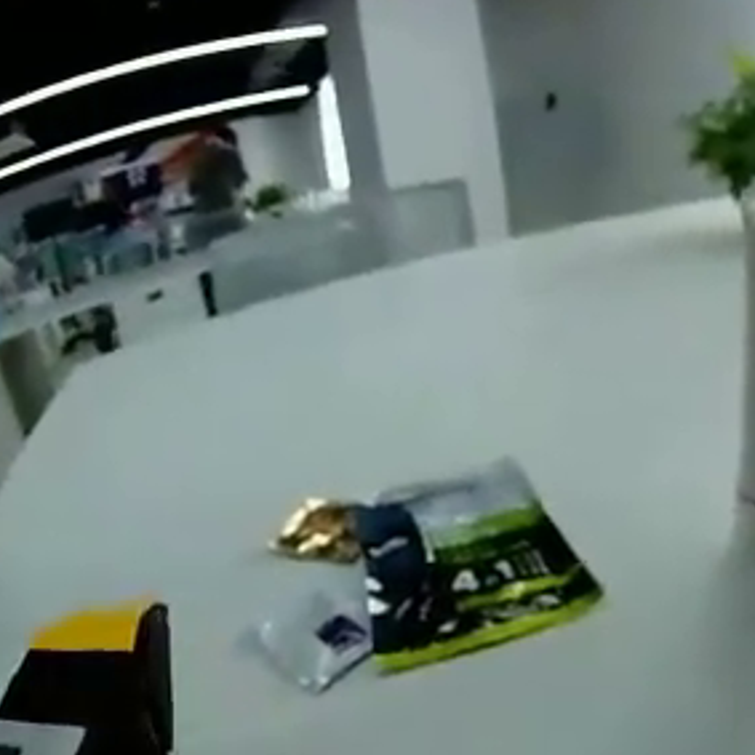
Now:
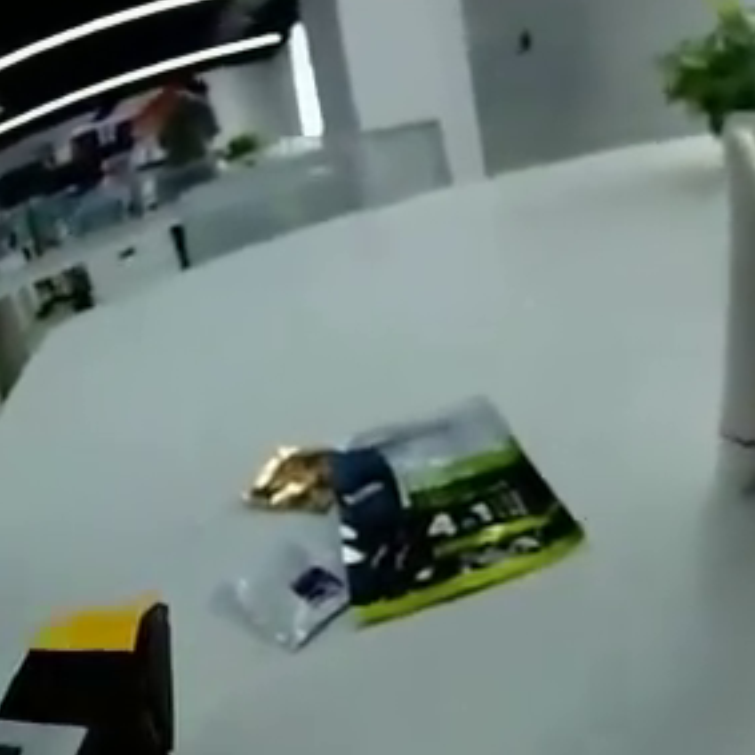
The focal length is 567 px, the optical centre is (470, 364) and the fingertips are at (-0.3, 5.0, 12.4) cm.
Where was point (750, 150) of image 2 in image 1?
out of view
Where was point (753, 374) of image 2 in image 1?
out of view
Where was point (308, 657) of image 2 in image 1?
[330, 701]
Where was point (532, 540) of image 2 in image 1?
[553, 597]
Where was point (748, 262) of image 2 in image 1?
out of view
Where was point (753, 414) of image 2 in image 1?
out of view
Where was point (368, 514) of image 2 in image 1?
[393, 567]
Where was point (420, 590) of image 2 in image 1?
[442, 642]
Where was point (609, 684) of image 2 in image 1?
[625, 735]
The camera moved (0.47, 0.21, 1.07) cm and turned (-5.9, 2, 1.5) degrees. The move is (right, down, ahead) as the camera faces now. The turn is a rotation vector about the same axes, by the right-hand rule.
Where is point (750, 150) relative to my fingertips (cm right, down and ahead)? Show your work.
Match in image 1: out of view, so can't triangulate
Depth ≈ 19.1 cm
Right of the camera ≈ 11.0 cm
Down from the camera ≈ -8.4 cm
Offset = (right, down, depth) − fingertips = (11.0, -8.4, 19.1) − (-0.3, 5.0, 12.4) = (11.3, -13.4, 6.7) cm
Would the fingertips close on that exact spot? no
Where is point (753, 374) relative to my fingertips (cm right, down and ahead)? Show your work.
Match in image 1: out of view, so can't triangulate
Depth ≈ 23.6 cm
Right of the camera ≈ 12.9 cm
Down from the camera ≈ 0.5 cm
Offset = (right, down, depth) − fingertips = (12.9, 0.5, 23.6) − (-0.3, 5.0, 12.4) = (13.2, -4.5, 11.2) cm
Would the fingertips close on that exact spot? no
